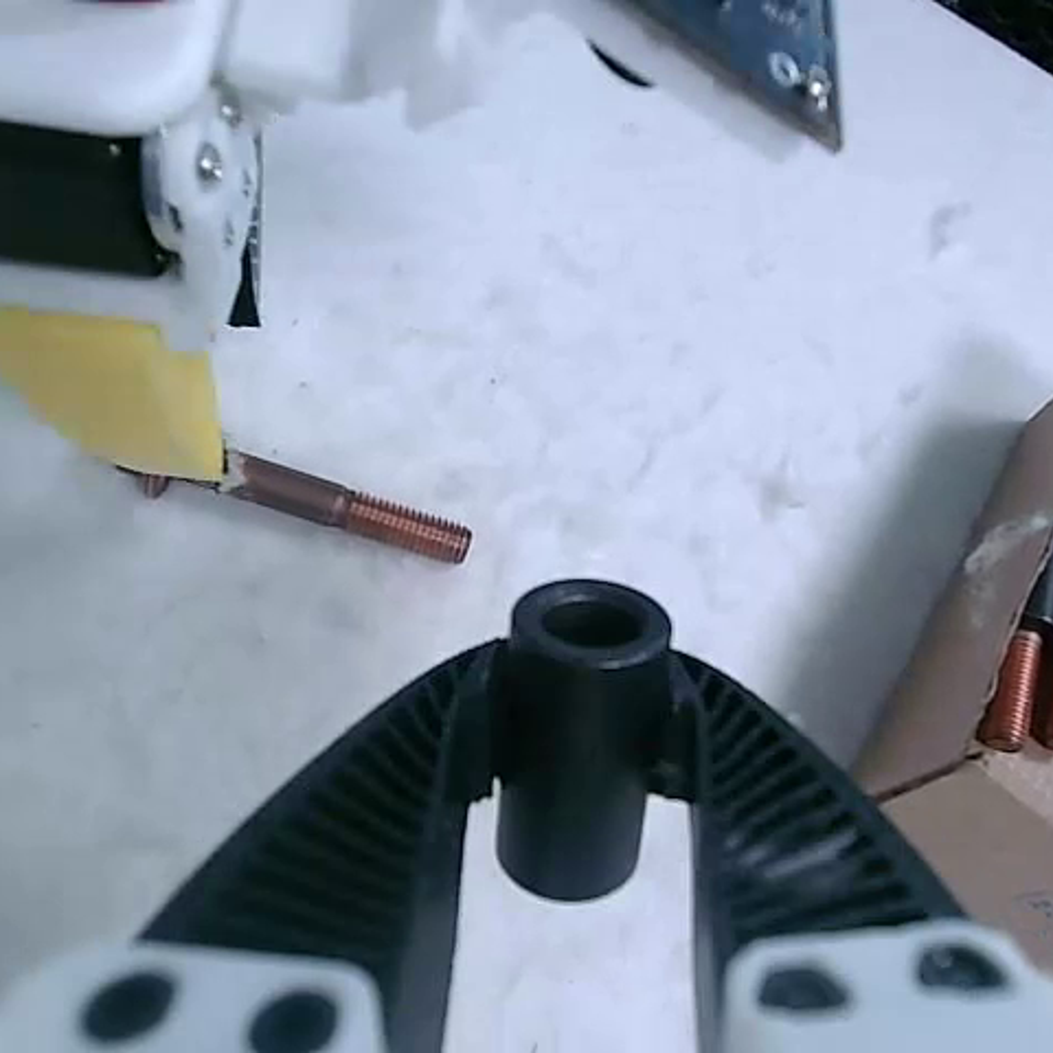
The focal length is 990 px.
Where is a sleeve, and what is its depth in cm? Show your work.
Pixel: (578, 757)
Edge pixels: (594, 582), (594, 898)
Size in pixels = 898 - 582 = 316 px
Actual size ~ 4.1 cm
Depth = focal length * actual size / size in pixels = 990 * 4.1 / 316 = 12.8 cm
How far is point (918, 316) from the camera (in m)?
0.306
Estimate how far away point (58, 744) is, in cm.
18.7
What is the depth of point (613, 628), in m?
0.131
